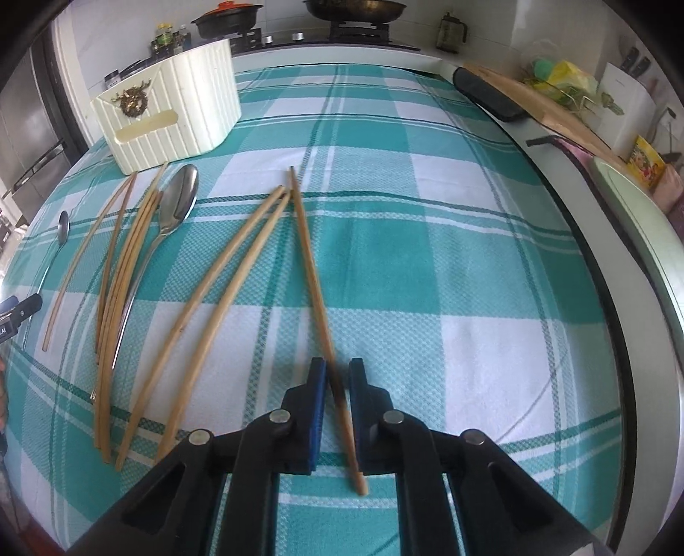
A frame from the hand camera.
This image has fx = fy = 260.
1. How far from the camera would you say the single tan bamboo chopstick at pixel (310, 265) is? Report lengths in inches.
about 6.1 inches
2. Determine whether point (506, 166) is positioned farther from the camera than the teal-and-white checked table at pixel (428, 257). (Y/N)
Y
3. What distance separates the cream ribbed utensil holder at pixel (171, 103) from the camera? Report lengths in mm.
about 168 millimeters
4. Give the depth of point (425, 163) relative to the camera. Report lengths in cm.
about 21.7 centimeters
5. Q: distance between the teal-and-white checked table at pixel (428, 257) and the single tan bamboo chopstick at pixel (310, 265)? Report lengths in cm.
about 7.5 centimeters
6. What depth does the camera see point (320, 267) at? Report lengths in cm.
about 15.7 centimeters
